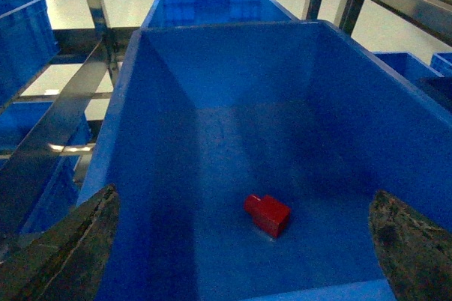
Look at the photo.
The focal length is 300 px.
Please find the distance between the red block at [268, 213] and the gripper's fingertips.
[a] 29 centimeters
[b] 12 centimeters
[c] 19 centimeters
a
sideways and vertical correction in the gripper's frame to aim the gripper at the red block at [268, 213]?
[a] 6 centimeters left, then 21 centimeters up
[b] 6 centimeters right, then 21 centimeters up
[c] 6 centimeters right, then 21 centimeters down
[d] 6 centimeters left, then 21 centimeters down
c
